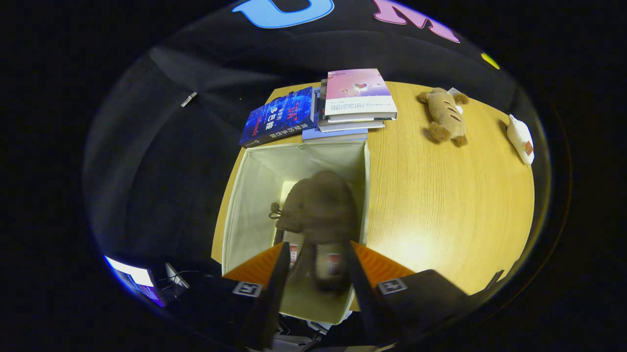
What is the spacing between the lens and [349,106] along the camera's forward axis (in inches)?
12.58

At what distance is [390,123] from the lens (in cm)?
38.3

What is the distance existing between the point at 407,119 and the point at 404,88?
192 millimetres

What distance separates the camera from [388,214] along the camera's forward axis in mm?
312

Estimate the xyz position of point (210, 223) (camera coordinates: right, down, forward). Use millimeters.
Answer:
(-597, 262, 725)

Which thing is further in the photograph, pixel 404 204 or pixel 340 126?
pixel 340 126

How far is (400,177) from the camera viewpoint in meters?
0.329

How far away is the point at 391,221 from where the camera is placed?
0.305 m

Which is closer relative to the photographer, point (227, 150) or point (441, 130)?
point (441, 130)

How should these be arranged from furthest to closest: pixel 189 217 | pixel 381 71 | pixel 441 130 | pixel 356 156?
pixel 189 217 → pixel 381 71 → pixel 441 130 → pixel 356 156

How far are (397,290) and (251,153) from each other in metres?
0.283

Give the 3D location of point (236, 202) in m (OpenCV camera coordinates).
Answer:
(-0.128, 0.036, 0.227)

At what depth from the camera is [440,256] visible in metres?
0.232

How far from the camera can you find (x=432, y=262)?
235 mm

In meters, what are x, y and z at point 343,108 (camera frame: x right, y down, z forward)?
(0.057, -0.188, 0.320)

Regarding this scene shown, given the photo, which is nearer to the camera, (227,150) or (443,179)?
(443,179)

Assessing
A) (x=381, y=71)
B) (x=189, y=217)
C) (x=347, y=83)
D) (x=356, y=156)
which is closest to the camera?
(x=356, y=156)

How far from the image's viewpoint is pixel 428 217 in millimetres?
278

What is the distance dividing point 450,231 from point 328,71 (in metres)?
0.759

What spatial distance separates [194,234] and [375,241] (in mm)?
873

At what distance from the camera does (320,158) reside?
0.257m

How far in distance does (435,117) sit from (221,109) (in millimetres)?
1011

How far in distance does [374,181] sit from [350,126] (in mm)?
157
